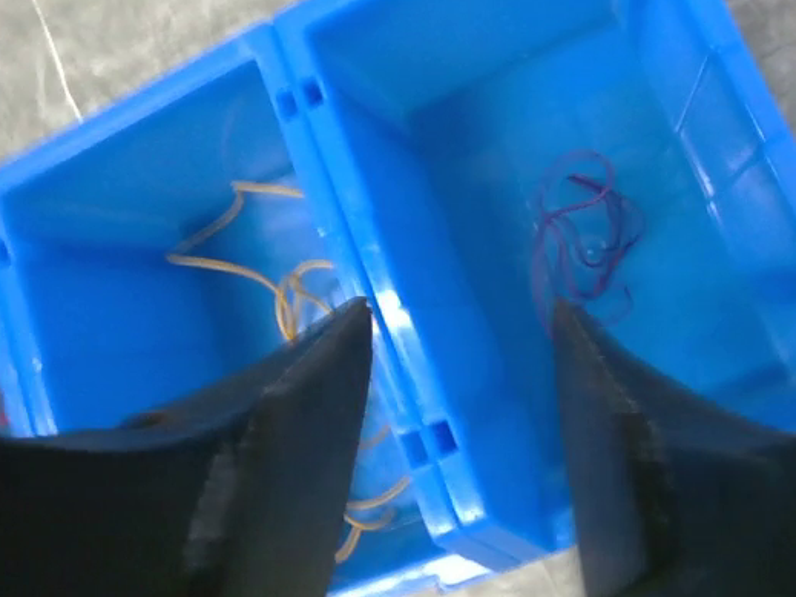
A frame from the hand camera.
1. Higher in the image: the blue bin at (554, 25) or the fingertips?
The blue bin at (554, 25).
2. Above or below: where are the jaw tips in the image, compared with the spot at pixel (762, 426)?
Above.
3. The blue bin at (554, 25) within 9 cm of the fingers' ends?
No.
